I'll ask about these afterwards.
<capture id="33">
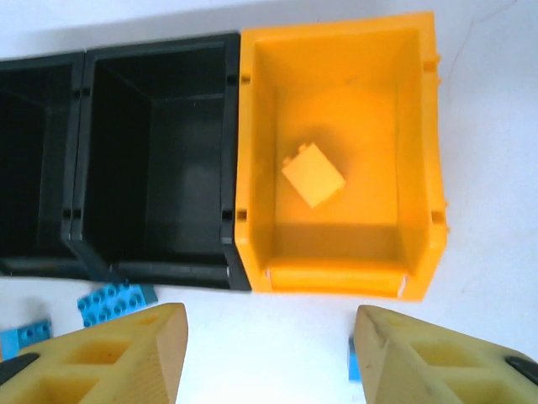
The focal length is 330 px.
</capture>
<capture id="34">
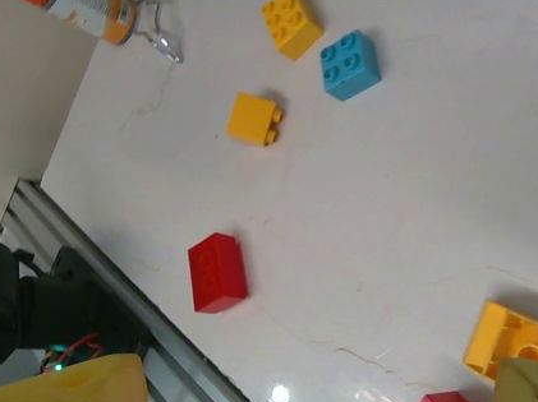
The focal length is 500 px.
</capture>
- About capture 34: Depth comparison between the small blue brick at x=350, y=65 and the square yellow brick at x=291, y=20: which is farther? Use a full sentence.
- Between the small blue brick at x=350, y=65 and the square yellow brick at x=291, y=20, the more distant from the lens is the square yellow brick.
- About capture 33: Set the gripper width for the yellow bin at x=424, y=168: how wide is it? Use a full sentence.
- Edge to edge, the yellow bin at x=424, y=168 spans 5 in.
